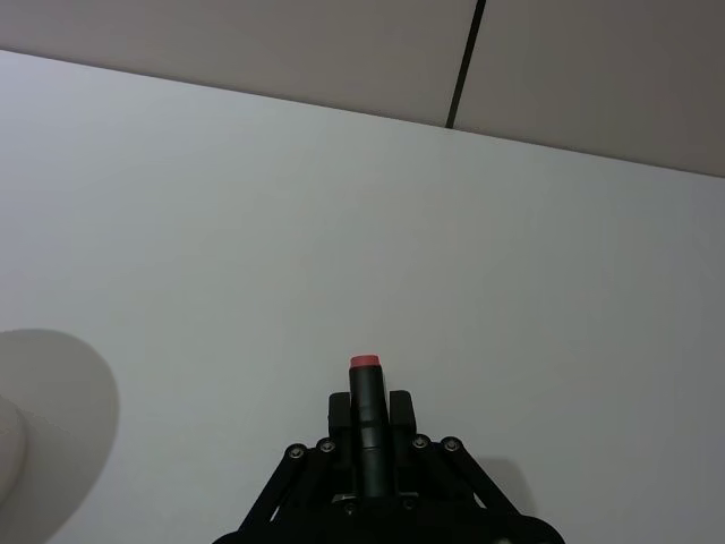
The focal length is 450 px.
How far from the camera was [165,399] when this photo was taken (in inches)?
7.58

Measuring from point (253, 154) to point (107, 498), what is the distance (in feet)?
0.621

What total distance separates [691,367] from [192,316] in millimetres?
236

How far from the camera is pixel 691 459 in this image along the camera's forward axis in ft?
0.601

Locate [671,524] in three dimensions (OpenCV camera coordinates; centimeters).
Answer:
(12.1, 9.8, 17.1)

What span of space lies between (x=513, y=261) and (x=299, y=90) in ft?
0.585

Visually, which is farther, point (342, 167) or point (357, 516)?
point (342, 167)

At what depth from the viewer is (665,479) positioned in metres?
0.179

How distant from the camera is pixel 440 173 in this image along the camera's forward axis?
0.265 metres

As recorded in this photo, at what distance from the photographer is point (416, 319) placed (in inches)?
8.49

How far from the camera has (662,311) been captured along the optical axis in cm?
22.1

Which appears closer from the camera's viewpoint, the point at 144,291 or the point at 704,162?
the point at 144,291

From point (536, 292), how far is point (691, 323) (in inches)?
2.97

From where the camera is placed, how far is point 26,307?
0.214 metres

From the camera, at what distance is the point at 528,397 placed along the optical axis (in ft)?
0.644

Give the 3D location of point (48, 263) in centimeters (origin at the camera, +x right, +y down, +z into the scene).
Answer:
(-16.0, -0.5, 22.7)

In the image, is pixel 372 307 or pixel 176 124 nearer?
pixel 372 307

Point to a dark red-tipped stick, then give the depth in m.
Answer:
(367, 390), 0.158 m
